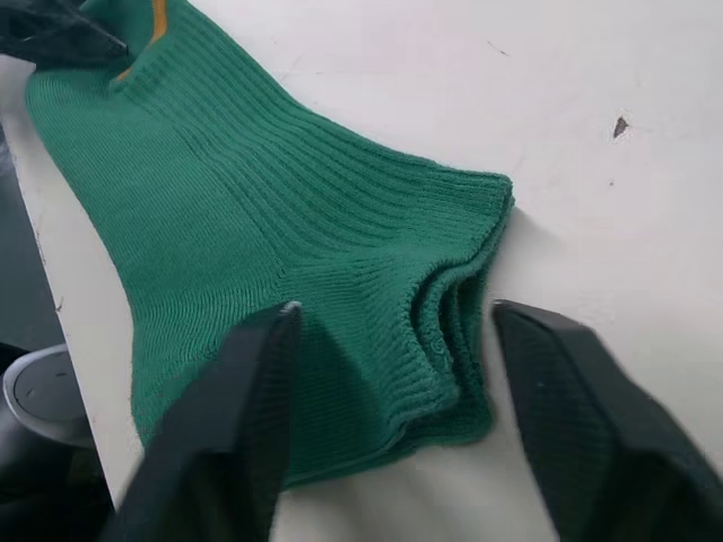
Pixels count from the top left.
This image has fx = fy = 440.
**Question:** need distance pixel [404, 62] to pixel [227, 229]
A: 4 cm
B: 8 cm
**Answer:** B

**Question:** For this image, is pixel [227, 229] less than 30 cm away from the camera?
A: No
B: Yes
**Answer:** B

**Question:** What distance is the green socks at pixel [282, 227] from the camera at?
A: 12 cm
B: 5 cm
**Answer:** A

**Question:** Pixel [404, 62] is how far from the camera?
A: 14 cm
B: 145 cm
C: 67 cm
D: 31 cm
**Answer:** A

**Question:** Tell me the distance between the camera and pixel [303, 154].
A: 26 cm
B: 6 cm
C: 13 cm
D: 3 cm
**Answer:** C

**Question:** Kindly provide the distance between the green socks at pixel [282, 227] and pixel [124, 142].
A: 8 cm
B: 11 cm
C: 5 cm
D: 4 cm
**Answer:** A

